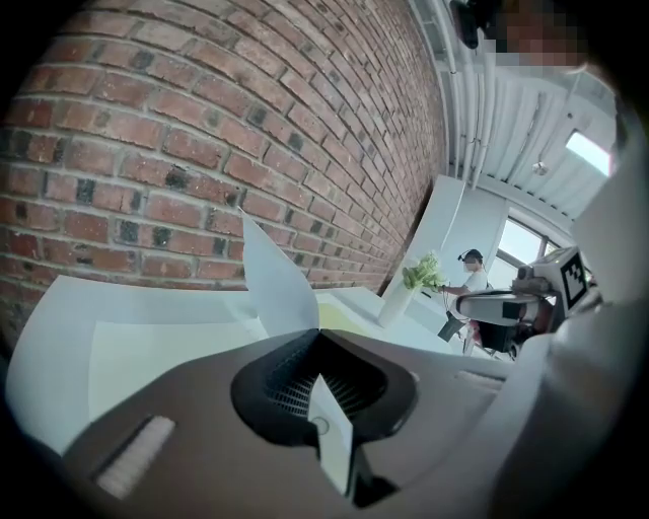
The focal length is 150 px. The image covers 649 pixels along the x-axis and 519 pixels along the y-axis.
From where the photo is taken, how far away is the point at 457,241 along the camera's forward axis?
5.503ft

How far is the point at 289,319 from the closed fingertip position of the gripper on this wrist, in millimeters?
40

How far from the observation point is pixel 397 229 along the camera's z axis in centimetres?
105.3

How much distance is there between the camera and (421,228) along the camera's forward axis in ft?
4.051

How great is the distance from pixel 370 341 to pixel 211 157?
1.171 feet

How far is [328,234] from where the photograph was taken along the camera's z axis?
544 mm

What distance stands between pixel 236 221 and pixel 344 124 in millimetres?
410

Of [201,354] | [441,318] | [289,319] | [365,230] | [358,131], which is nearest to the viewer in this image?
[289,319]

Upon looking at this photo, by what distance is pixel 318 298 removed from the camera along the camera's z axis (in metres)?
0.425

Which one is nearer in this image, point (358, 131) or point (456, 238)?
point (358, 131)

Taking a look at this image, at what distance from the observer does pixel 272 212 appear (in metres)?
0.360

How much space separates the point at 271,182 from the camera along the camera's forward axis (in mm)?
322

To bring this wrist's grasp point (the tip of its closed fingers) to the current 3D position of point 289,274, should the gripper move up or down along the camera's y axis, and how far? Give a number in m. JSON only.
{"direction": "up", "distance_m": 0.038}

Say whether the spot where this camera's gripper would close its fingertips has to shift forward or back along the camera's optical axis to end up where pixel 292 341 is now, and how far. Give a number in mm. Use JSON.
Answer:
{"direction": "back", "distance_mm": 24}

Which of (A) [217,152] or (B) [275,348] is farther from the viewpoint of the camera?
(A) [217,152]

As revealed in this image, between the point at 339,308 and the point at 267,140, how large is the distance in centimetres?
44.7

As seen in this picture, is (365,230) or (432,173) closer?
(365,230)

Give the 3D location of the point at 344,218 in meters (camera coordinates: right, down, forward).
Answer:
(0.084, -0.148, 0.565)

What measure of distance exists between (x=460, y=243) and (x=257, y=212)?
242.7cm

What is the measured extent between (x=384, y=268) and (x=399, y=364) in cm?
129.7

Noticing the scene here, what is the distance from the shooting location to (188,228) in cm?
24.2

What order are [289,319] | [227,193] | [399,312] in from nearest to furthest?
[289,319] < [227,193] < [399,312]

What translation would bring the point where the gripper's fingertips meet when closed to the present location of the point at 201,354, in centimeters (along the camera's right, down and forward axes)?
(-19.3, 9.5, 6.4)

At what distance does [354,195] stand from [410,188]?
0.651 meters

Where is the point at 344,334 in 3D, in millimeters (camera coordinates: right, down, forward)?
(15, 52, 96)

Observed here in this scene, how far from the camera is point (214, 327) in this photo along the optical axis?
23.3 centimetres

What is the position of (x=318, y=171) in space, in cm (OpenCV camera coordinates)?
(-0.9, -24.0, 39.5)
